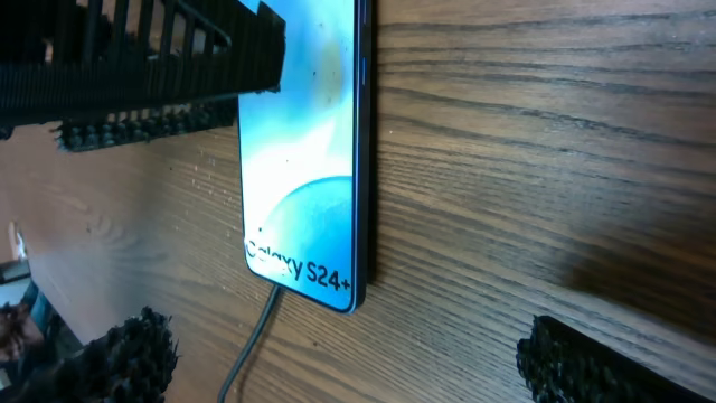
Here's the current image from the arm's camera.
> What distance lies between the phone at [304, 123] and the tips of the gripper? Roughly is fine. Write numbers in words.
Three inches
